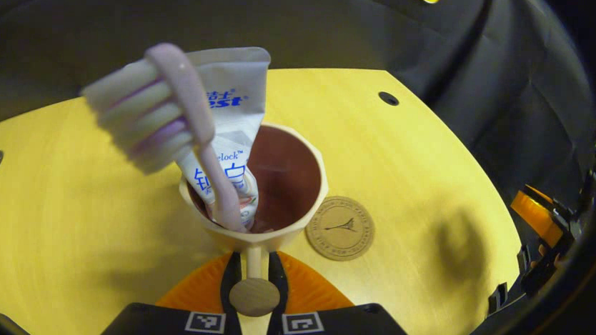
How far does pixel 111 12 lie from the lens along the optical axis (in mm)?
150

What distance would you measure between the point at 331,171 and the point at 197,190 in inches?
8.72

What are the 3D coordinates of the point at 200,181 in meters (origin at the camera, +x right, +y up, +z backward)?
(-0.045, -0.008, -0.099)

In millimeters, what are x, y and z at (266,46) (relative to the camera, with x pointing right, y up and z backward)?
(-48, 244, -353)

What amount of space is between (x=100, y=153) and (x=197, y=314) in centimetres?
28.8

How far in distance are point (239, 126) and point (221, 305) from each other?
92 millimetres

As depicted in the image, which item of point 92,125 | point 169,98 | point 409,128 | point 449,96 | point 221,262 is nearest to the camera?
point 169,98

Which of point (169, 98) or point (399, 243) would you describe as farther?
point (399, 243)

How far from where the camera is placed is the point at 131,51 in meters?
0.234

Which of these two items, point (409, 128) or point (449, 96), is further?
point (449, 96)

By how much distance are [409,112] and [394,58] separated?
0.592 feet

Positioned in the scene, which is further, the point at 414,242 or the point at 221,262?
the point at 414,242

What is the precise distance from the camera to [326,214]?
0.857 feet

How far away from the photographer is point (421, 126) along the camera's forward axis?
436 mm

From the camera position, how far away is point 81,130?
0.227m

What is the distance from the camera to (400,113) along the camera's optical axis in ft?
1.441

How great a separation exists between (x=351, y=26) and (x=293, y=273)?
17.77 inches

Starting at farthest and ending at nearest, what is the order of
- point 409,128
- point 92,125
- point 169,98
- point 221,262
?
point 409,128 → point 92,125 → point 221,262 → point 169,98

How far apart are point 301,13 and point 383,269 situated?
0.439m

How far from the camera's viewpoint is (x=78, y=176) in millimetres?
190

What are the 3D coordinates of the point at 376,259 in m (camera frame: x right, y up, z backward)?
(0.097, -0.123, -0.242)

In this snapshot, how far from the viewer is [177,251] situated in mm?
191

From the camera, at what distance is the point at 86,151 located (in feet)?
0.701
